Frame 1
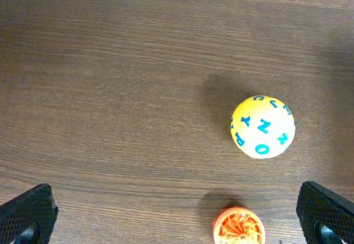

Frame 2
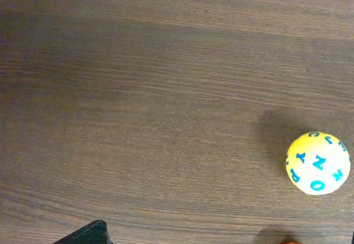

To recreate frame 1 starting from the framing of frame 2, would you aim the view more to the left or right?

right

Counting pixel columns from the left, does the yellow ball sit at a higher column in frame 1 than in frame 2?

no

